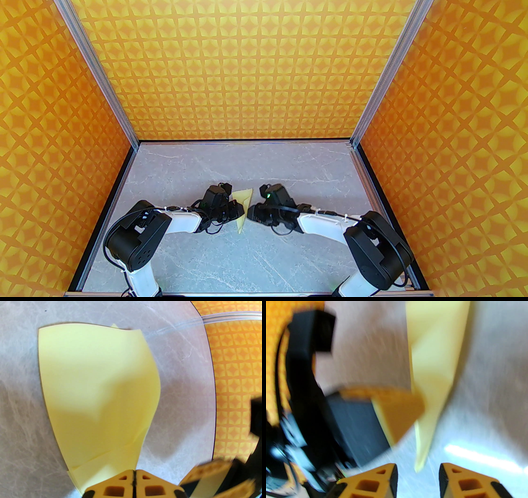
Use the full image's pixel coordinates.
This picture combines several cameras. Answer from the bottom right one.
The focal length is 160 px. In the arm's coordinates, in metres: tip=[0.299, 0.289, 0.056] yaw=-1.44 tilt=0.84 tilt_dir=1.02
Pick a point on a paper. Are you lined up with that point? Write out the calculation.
Paper: pixel (436, 350)
Where the gripper would land if lowered straight down: (458, 440)
Gap right in the picture ≈ -0.020 m
Gap up in the picture ≈ 0.081 m
Picture right, in the arm's axes = (cos(yaw), sin(yaw)) = (cos(-1.44), sin(-1.44)) = (0.130, -0.991)
Picture up, in the arm's axes = (-sin(yaw), cos(yaw)) = (0.991, 0.130)
Move = gap right · picture right + gap up · picture up = -0.020 · (0.130, -0.991) + 0.081 · (0.991, 0.130) = (0.078, 0.030) m
Goal = tip + move = (0.299, 0.289) + (0.078, 0.030) = (0.377, 0.319) m
Length of the move = √(0.078² + 0.030²) = 0.084 m
Lined up (within 0.02 m)? 0.084 ≥ 0.02, so no
